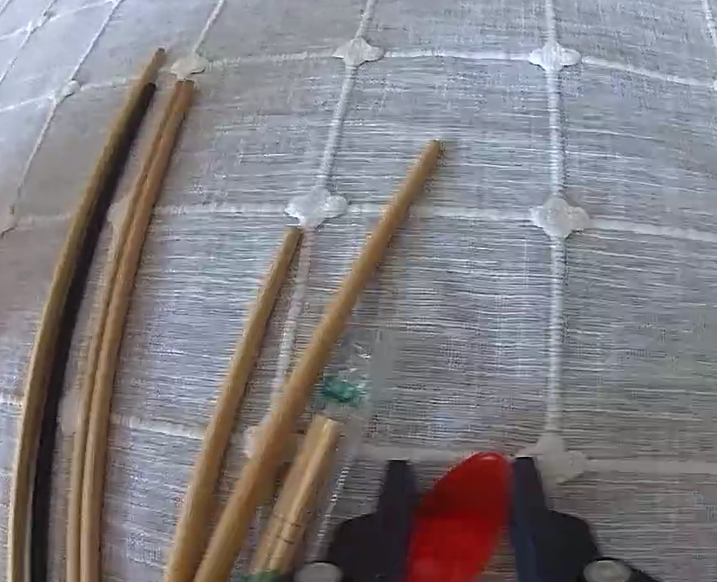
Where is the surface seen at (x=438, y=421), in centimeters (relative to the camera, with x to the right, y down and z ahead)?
(2.0, 3.3, 12.7)

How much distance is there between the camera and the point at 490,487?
11.4cm

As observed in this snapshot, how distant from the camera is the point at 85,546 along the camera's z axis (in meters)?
0.13

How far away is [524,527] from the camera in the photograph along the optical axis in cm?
9.1

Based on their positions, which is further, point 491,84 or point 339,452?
point 491,84

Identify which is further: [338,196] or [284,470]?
[338,196]

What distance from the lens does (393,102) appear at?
17.0 centimetres

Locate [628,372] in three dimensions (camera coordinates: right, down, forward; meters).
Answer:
(0.070, 0.021, 0.122)

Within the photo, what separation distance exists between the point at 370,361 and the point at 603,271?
0.07 metres

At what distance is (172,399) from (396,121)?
111 millimetres

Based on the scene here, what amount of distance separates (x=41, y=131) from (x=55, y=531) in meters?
0.17

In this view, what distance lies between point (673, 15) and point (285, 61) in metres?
0.16

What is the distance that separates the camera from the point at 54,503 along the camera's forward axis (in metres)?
0.14

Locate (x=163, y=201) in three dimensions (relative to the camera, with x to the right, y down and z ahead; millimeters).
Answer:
(-68, -32, 172)

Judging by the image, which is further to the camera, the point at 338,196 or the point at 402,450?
the point at 338,196

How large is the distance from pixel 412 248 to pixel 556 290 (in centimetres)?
4.2

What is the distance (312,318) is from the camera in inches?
5.69

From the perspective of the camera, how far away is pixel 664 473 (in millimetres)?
110

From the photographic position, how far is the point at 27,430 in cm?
14.3

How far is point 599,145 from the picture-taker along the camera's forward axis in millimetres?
150

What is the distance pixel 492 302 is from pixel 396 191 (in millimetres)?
46
